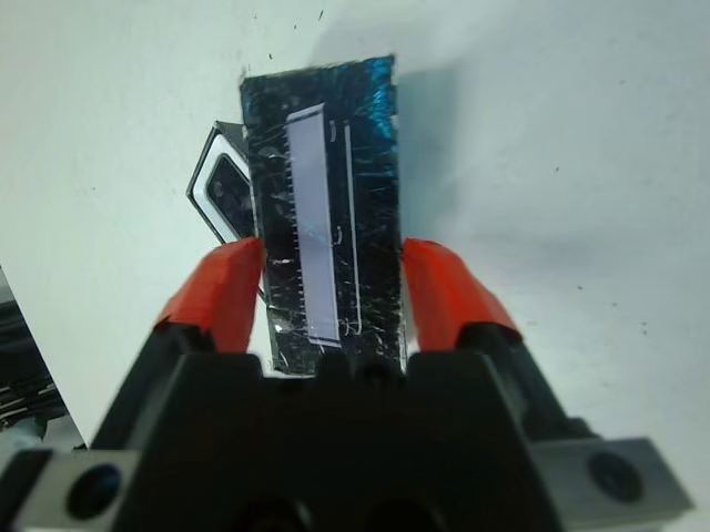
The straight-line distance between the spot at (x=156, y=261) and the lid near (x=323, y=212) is 195 millimeters.
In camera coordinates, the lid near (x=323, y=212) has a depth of 121 millimeters.
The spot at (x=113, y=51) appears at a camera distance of 235 millimeters.
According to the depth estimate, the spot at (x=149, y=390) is 65 millimeters from the camera.
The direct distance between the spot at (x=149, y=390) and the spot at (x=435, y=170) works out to 118 millimeters.
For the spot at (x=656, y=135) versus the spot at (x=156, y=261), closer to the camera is the spot at (x=656, y=135).
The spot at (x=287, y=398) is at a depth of 53 millimeters.
